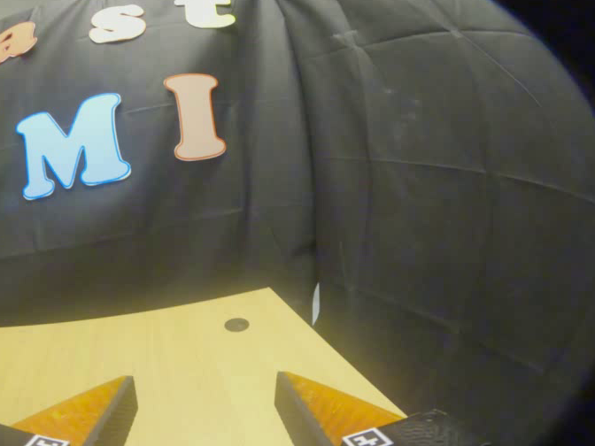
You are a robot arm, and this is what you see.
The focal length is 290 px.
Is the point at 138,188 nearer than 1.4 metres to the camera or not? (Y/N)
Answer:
Y
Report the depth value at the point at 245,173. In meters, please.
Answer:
0.887
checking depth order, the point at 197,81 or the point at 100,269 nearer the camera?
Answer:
point at 100,269
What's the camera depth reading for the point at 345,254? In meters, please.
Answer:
0.884
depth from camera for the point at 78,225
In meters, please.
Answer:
0.615
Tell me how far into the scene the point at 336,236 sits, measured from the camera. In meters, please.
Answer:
0.906
